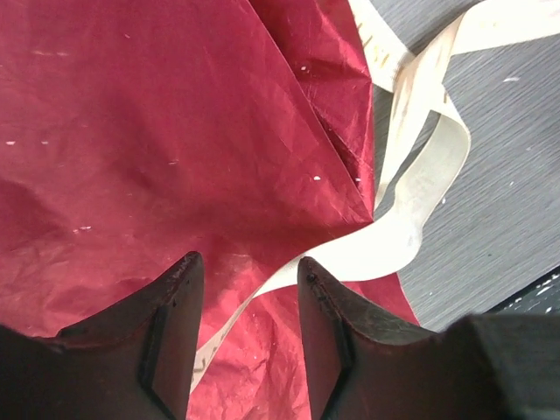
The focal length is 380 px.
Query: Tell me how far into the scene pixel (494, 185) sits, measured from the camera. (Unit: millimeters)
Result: It's about 252 millimeters away.
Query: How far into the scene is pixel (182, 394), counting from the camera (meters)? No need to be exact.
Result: Its depth is about 0.10 meters.
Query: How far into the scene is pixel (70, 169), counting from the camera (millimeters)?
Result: It's 130 millimeters away.
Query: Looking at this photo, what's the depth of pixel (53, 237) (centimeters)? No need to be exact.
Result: Pixel (53, 237) sits about 14 centimeters away.
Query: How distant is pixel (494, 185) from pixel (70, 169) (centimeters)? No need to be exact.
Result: 25 centimeters
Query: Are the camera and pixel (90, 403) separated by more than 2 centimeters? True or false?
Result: True.
